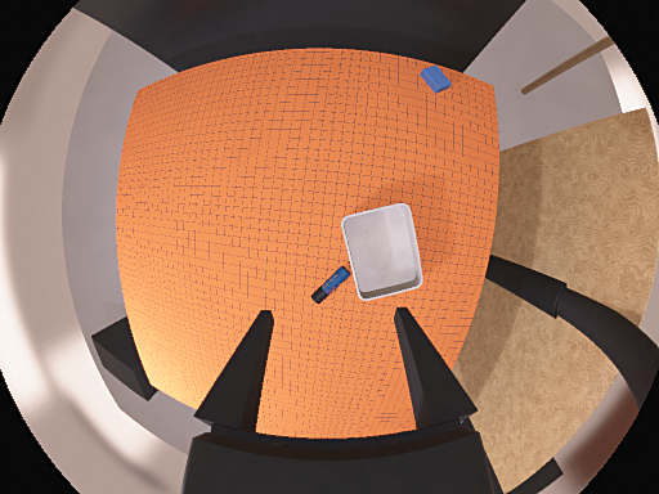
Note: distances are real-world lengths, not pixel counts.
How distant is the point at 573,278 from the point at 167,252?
32.59 inches

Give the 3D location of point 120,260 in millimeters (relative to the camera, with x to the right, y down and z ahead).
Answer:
(-512, 33, 359)

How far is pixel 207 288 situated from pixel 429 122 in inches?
17.91

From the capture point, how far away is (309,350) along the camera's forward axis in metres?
0.34

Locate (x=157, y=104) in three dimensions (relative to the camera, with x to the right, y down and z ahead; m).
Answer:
(-0.367, -0.304, 0.292)

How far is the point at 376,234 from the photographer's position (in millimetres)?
300

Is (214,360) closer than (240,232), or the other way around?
(240,232)

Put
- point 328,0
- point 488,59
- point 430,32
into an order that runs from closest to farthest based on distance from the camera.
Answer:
point 328,0 < point 430,32 < point 488,59

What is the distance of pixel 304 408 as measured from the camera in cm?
37.2

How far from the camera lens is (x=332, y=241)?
0.31 metres

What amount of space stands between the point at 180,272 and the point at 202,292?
0.199ft

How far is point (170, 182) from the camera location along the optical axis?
1.037 ft

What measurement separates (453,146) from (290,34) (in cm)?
42.9

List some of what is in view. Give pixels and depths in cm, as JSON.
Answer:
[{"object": "tray", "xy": [382, 251], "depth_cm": 30.3}, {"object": "block", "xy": [435, 79], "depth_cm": 23.6}, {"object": "battery", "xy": [331, 284], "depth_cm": 30.1}]

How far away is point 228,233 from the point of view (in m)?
0.32

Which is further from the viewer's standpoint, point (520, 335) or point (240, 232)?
point (520, 335)

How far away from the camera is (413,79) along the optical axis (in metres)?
0.26

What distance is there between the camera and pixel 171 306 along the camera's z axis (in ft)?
1.18
